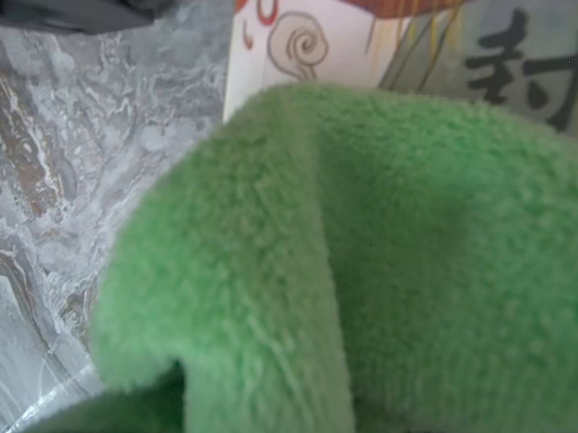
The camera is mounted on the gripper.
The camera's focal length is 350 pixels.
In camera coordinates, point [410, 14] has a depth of 7.6 cm.
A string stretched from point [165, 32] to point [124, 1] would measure 3.1 cm.
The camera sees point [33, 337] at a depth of 16.1 cm.
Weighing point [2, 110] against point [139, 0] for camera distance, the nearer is point [139, 0].
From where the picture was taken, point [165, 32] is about 10.0 cm away.
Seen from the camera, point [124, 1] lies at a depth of 7.1 cm.
